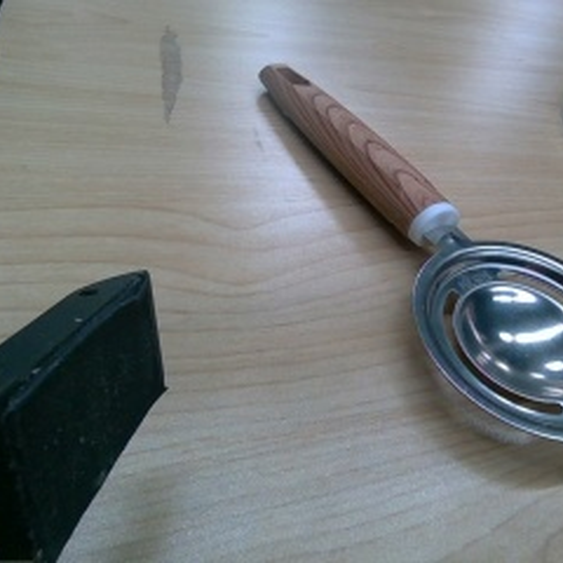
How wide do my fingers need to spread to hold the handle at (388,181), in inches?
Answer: Roughly 0.8 in
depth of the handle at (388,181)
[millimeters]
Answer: Roughly 177 mm
